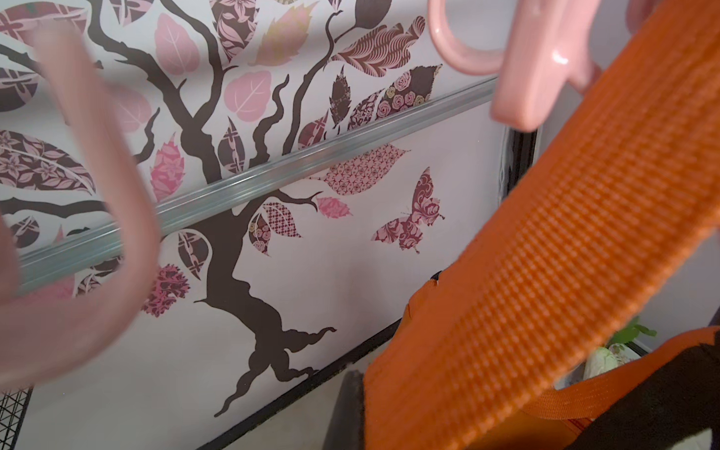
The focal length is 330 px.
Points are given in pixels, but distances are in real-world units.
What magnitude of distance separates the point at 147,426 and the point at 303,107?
0.55 metres

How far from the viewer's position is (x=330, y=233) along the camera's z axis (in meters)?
0.59

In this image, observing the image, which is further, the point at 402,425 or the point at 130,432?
the point at 130,432

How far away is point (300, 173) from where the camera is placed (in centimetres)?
45.5

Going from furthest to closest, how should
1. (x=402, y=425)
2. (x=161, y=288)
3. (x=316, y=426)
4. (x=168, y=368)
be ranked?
(x=316, y=426) > (x=168, y=368) > (x=161, y=288) > (x=402, y=425)

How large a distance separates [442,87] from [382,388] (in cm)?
55.8

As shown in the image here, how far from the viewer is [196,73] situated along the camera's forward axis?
0.37 metres

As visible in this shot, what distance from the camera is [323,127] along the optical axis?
48.1 centimetres

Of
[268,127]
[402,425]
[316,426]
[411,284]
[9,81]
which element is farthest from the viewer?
[411,284]

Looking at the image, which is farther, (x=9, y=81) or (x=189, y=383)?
(x=189, y=383)

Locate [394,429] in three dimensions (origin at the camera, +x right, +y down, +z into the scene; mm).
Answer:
(7, 38, 70)

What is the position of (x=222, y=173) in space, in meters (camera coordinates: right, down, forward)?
(-0.183, -0.067, 0.439)

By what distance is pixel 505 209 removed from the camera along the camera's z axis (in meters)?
0.07

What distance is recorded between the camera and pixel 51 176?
35.0 centimetres

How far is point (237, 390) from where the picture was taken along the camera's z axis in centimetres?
63.2

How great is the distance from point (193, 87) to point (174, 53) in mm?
38

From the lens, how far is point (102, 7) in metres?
0.30

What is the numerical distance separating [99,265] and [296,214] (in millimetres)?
262

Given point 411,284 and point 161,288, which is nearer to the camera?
point 161,288

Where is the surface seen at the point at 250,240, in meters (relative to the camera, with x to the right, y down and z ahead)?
(-0.169, 0.020, 0.515)

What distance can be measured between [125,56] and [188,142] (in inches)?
3.98

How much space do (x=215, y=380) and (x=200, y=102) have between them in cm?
44.5

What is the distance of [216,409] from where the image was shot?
624 mm
